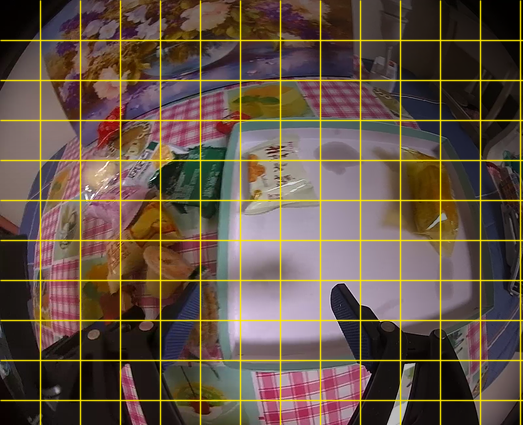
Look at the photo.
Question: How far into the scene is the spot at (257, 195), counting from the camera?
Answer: Approximately 17.5cm

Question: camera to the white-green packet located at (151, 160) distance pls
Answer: Approximately 20.1cm

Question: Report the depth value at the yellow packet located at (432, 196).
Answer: Approximately 13.9cm

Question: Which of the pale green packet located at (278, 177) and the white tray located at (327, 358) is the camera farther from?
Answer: The pale green packet

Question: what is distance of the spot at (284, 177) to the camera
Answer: Approximately 17.8cm

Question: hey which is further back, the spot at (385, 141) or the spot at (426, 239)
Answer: The spot at (385, 141)

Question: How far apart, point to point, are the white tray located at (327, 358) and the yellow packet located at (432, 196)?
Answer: Approximately 17.2cm

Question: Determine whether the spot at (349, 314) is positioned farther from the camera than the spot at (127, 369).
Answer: No

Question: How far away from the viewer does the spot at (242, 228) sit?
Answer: Approximately 18.6cm

